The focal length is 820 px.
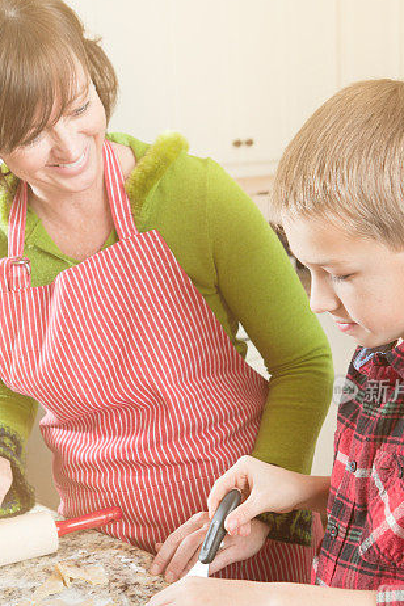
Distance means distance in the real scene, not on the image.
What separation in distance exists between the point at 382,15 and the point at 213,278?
88.3 inches

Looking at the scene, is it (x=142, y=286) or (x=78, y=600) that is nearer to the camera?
(x=78, y=600)

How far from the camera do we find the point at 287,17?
2.96 m

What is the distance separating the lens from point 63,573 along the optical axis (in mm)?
843

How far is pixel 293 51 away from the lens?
118 inches

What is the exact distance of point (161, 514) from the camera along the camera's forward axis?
113cm

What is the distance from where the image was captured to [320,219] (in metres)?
0.76

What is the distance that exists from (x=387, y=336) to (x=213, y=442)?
0.43 meters

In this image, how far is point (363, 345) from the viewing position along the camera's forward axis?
83 cm

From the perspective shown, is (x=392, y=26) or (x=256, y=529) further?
(x=392, y=26)

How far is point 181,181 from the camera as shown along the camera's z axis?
1135 millimetres

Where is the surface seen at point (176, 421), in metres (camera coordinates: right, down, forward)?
(-0.04, 0.17, 1.14)

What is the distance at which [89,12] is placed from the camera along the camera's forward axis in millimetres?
2397

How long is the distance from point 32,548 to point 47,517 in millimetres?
40

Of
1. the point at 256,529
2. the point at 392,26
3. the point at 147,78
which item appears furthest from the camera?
the point at 392,26

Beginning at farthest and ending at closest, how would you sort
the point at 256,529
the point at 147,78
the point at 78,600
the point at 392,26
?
the point at 392,26
the point at 147,78
the point at 256,529
the point at 78,600

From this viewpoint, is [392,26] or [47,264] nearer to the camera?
[47,264]

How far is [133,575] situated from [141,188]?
531mm

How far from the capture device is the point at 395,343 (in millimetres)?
835

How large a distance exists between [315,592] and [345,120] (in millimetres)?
418

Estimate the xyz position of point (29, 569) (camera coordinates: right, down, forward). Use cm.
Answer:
(-19, 29, 88)

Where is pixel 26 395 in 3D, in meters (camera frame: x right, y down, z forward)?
(-0.26, 0.14, 1.22)

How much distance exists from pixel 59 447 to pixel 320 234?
0.63m
